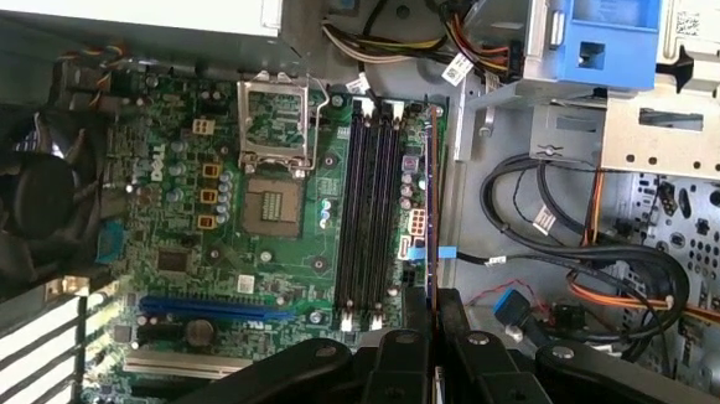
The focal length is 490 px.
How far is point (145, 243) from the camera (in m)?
0.348
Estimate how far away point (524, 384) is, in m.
0.090
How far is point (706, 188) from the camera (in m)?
0.291
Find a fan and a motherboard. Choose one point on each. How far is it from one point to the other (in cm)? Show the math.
Fan: pixel (51, 149), depth ≈ 25.1 cm
Motherboard: pixel (268, 233), depth ≈ 34.8 cm
Offset across the image ≈ 10.5 cm
Depth offset = 34.8 − 25.1 = 9.7 cm
Total distance = √(offset across the image² + depth offset²) = √(10.5² + 9.7²) = 14.3 cm
